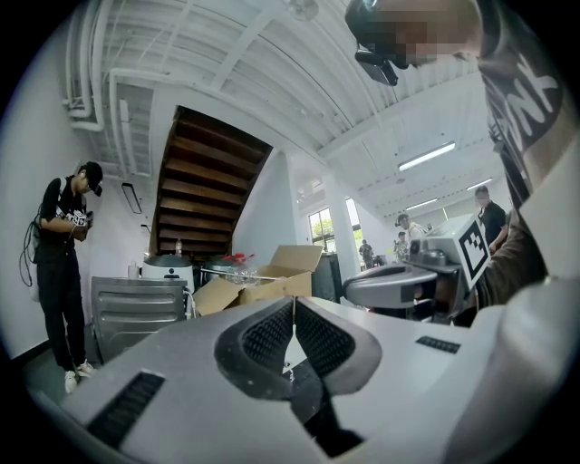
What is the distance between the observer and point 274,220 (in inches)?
69.75

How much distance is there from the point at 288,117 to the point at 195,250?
8.878 ft

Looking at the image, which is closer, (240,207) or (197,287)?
(197,287)

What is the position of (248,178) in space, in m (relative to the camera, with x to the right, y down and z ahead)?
(-0.690, -0.850, 2.036)

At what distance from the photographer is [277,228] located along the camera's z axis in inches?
67.31

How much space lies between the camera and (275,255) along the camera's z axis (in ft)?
4.982

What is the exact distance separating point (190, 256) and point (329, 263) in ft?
7.800

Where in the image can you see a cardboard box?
(271, 277)

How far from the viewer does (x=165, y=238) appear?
1845mm

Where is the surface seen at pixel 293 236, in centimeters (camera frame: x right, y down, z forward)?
(1.0, 5.1, 152.0)

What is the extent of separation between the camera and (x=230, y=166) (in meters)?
1.723

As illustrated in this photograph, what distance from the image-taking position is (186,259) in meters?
1.325

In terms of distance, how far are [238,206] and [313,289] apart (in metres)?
1.782

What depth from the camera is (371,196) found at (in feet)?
12.445

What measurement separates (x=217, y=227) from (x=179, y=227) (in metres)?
0.677

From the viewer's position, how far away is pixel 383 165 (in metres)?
2.568

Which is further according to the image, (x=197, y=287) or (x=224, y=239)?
(x=224, y=239)

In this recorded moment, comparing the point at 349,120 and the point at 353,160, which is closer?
the point at 349,120
